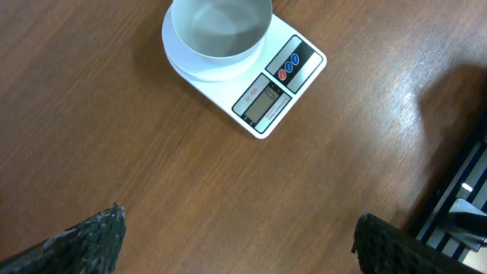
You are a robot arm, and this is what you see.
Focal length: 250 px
Q: Am I, at my fingertips, closer than 10 centimetres to the display at [256, 111]?
A: No.
Q: How far does the arm still need to advance before the fingertips are even with the scale at [256, 87], in centimeters? Round it. Write numbers in words.
A: Twenty-seven centimetres.
Q: Left or right: where is the scale at [256, 87] relative to the jaws?
A: Right.
